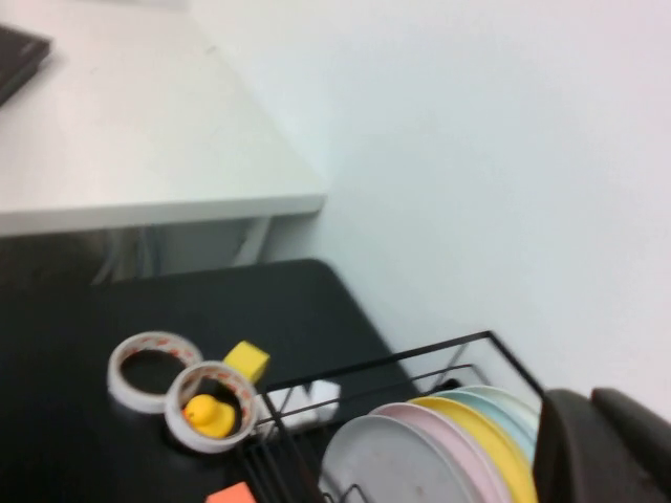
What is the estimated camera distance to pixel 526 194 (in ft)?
2.270

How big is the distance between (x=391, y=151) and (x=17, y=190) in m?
0.477

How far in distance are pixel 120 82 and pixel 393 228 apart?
0.556 m

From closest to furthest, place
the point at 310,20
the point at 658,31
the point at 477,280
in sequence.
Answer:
1. the point at 658,31
2. the point at 477,280
3. the point at 310,20

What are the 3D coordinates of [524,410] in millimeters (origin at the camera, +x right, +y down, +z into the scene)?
(172, 131, 577)

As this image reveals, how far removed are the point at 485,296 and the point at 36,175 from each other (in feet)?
1.920

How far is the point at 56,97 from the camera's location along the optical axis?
98.0 cm

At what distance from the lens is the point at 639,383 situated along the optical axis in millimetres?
623

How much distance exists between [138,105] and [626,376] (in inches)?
32.31

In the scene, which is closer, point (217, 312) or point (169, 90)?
point (217, 312)

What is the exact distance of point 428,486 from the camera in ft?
1.758

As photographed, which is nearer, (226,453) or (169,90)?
(226,453)

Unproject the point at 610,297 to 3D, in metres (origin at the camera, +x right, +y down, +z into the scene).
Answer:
(0.273, 0.031, 0.632)

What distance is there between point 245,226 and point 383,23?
448mm

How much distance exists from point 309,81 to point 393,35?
0.685 feet

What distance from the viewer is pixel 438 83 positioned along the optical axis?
0.780 m

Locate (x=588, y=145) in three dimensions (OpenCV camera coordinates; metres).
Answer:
(0.250, -0.118, 0.629)

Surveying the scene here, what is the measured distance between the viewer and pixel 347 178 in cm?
94.8

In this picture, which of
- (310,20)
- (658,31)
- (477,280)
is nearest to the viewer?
(658,31)

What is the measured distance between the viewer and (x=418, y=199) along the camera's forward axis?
82.5 centimetres

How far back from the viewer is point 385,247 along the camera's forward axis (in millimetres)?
885

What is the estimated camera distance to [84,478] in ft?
1.861

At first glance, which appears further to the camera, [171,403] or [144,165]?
[144,165]
